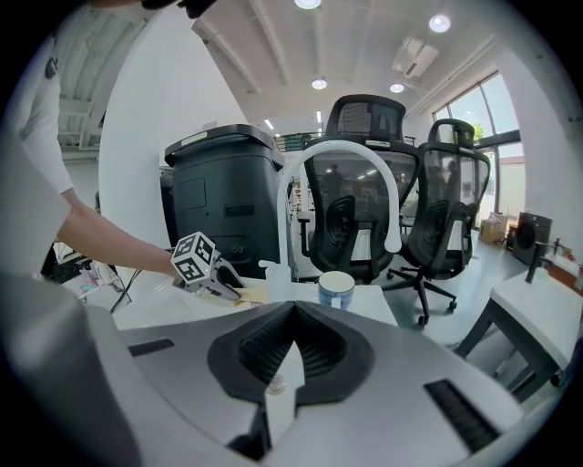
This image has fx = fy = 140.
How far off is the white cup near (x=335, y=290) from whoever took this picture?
247 mm
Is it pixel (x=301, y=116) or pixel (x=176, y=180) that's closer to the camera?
pixel (x=176, y=180)
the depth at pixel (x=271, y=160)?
541 mm
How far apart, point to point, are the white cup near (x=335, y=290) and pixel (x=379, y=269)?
547 mm
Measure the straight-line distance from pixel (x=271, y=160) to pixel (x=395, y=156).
504 mm
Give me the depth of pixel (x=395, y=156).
418 mm
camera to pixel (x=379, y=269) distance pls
642 mm
